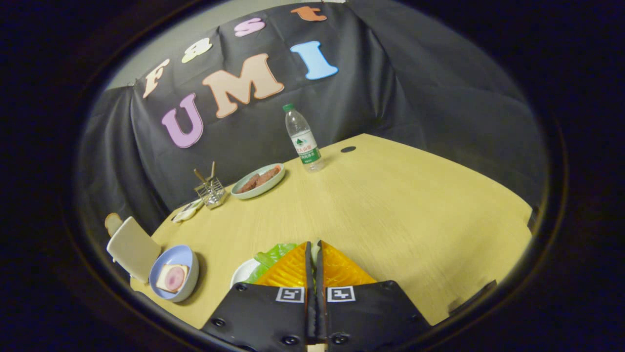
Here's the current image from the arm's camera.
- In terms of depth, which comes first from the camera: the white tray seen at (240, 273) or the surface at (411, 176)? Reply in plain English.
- Between the surface at (411, 176) and the white tray seen at (240, 273), the nearer to the camera turns out to be the white tray seen at (240, 273).
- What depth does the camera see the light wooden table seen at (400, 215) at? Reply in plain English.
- The camera sees the light wooden table seen at (400, 215) at a depth of 216 millimeters.
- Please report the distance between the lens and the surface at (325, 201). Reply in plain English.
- In this image, the depth of the surface at (325, 201) is roughly 326 millimeters.
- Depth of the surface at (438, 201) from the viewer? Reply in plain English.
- The image puts the surface at (438, 201) at a depth of 204 millimeters.
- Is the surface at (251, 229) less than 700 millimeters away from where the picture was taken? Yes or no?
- Yes.
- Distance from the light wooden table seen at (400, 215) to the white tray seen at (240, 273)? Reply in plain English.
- Taking depth into account, the white tray seen at (240, 273) and the light wooden table seen at (400, 215) are 263 millimeters apart.
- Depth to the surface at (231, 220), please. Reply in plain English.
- From the look of it, the surface at (231, 220) is 379 millimeters from the camera.
